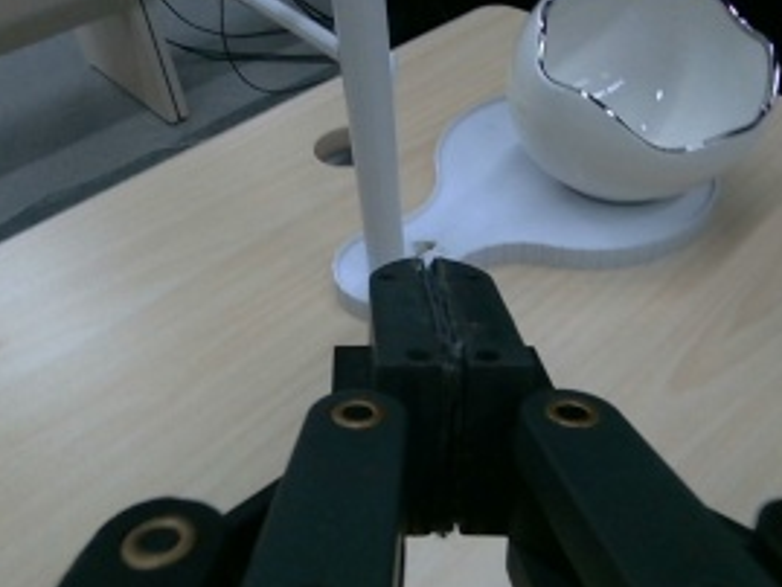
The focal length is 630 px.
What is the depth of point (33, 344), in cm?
33.8
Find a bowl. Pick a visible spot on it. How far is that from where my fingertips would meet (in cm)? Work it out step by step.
Where the fingertips would meet: at (429, 309), depth ≈ 11.4 cm
Bowl: at (646, 71), depth ≈ 37.4 cm
Forward = object depth - fingertip depth = 37.4 - 11.4 = 26.0 cm
Right of the fingertips ≈ 15.2 cm
Down from the fingertips ≈ -12.5 cm
Straight-line distance = √(forward² + right² + down²) = √(26.0² + 15.2² + (-12.5)²) = 32.6 cm
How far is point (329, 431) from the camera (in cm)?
6.8
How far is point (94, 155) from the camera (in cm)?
163.0
